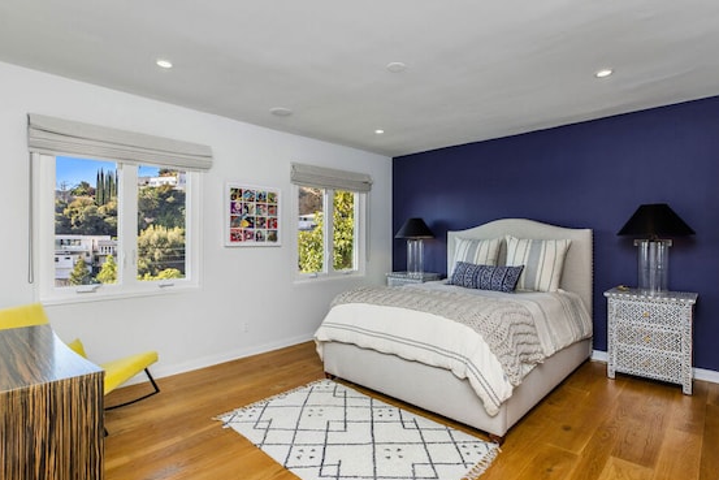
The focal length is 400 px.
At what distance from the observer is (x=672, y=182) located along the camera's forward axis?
3.49m

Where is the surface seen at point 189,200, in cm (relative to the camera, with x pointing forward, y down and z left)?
(371, -36, 157)

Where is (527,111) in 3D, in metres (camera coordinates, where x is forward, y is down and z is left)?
(3.66, -1.17, -1.53)

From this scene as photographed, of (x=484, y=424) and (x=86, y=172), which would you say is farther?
(x=86, y=172)

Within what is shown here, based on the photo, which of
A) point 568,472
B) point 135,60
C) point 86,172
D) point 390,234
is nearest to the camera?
point 568,472

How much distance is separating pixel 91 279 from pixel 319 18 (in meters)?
2.63

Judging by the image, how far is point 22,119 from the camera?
2.81m

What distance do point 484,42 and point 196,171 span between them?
2.64 metres

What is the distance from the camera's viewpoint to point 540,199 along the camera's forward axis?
4308mm

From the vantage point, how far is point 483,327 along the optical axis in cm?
247

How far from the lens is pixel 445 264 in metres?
5.18

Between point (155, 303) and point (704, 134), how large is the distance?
4.85 meters

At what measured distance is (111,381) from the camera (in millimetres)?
2486

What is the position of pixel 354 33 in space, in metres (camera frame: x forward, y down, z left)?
(2.29, -1.17, 0.03)

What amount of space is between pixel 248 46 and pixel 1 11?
4.03 feet

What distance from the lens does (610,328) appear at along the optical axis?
3.39 metres

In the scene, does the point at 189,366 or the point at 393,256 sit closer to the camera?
the point at 189,366

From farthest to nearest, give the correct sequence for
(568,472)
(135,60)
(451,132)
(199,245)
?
(451,132)
(199,245)
(135,60)
(568,472)

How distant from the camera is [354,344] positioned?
3.14 meters

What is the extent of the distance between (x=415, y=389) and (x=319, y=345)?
103 centimetres

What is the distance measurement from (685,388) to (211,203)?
14.0ft

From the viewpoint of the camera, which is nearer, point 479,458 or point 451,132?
point 479,458

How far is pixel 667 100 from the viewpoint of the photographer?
11.1 feet
